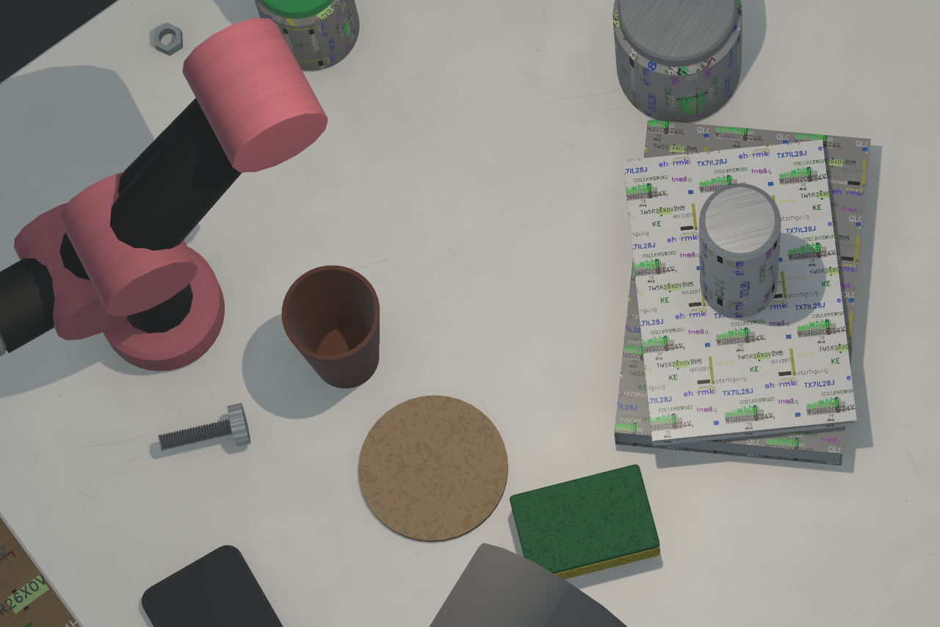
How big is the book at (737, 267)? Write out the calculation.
Actual size ~ 20.5 cm
Endpoints: (725, 150), (755, 435)
Apparent size = sqrt((755 - 725)**2 + (435 - 150)**2) = 287 px
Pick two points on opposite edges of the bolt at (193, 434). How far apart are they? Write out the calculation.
Actual size ~ 6.3 cm
Endpoints: (160, 442), (247, 422)
Apparent size = sqrt((247 - 160)**2 + (442 - 422)**2) = 89 px
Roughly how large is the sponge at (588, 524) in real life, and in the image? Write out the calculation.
Actual size ~ 9.1 cm
Endpoints: (520, 542), (650, 509)
Apparent size = sqrt((650 - 520)**2 + (542 - 509)**2) = 134 px
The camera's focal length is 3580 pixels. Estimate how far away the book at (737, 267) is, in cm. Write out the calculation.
Depth = focal length * actual size / apparent size = 3580 * 20.5 / 287 = 255.7 cm
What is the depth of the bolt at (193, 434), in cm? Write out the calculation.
Depth = focal length * actual size / apparent size = 3580 * 6.3 / 89 = 253.4 cm
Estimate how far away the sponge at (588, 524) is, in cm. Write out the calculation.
Depth = focal length * actual size / apparent size = 3580 * 9.1 / 134 = 243.1 cm
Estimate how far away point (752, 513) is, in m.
2.443
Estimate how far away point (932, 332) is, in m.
2.472
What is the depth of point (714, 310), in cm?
244.0
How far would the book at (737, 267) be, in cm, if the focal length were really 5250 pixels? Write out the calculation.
Depth = focal length * actual size / apparent size = 5250 * 20.5 / 287 = 375.0 cm
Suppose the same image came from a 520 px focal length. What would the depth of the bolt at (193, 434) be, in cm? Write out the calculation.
Depth = focal length * actual size / apparent size = 520 * 6.3 / 89 = 36.8 cm
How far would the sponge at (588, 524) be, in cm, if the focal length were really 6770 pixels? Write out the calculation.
Depth = focal length * actual size / apparent size = 6770 * 9.1 / 134 = 459.8 cm
